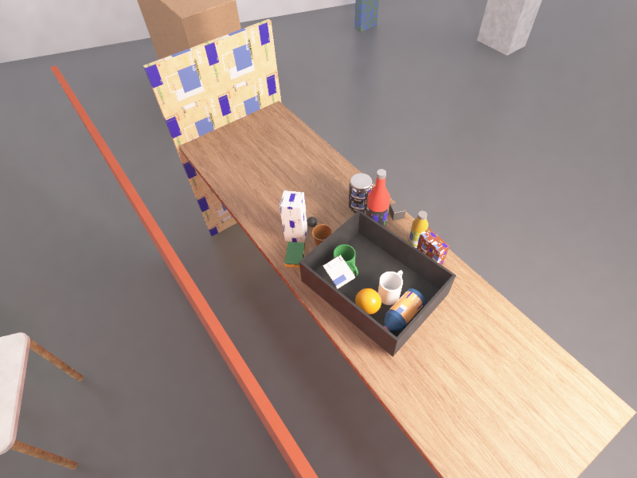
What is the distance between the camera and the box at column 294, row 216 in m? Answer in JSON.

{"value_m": 1.45}

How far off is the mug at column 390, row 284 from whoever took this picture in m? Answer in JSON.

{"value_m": 1.42}

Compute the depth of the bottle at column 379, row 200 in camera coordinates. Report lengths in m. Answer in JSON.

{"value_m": 1.41}

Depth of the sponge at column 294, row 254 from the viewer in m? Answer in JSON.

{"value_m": 1.51}

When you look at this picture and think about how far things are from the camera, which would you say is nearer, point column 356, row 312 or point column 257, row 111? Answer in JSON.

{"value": "point column 356, row 312"}

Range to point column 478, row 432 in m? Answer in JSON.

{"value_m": 1.16}

